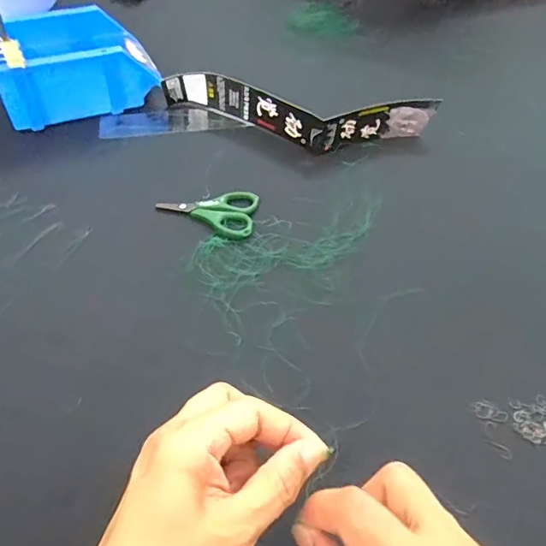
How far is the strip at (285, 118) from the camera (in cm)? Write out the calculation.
Endpoints: (164, 96), (424, 128)
Actual span ≈ 29.9 cm
Span in the image = √((424 − 164)² + (128 − 96)²) = 262 px
Focal length ≈ 480 px
Distance from the camera = focal length × actual span ÷ span in the image = 480 × 29.9 ÷ 262 = 54.8 cm
